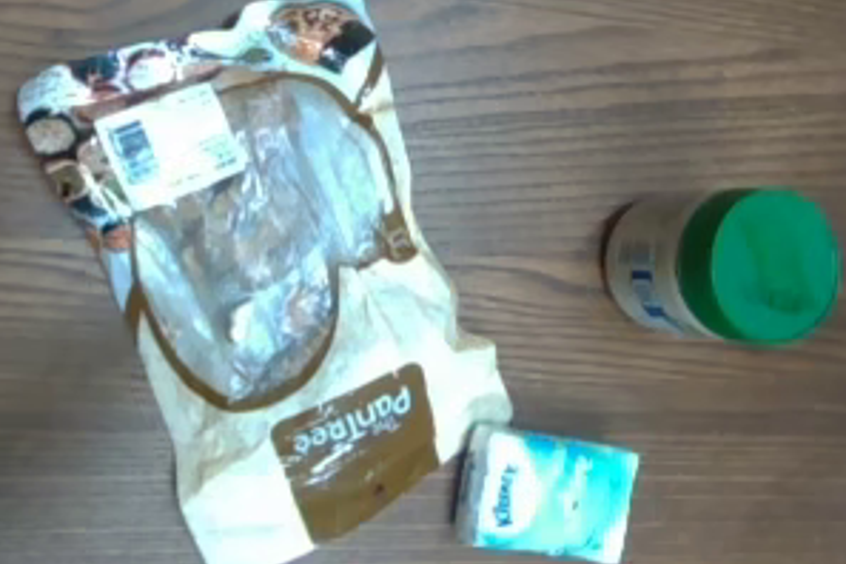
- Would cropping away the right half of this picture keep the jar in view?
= no
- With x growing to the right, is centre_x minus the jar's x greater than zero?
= no
